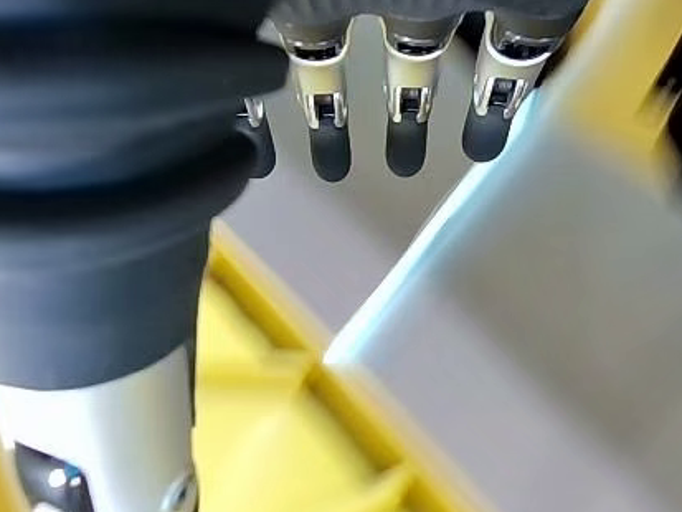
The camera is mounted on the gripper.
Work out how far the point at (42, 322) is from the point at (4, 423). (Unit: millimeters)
30mm.
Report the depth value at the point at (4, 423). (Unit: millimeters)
92mm.
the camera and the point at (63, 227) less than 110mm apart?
Yes.
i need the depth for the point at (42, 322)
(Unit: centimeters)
7.5cm.
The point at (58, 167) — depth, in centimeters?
6.1cm.
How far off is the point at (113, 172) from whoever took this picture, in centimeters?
6.4cm.
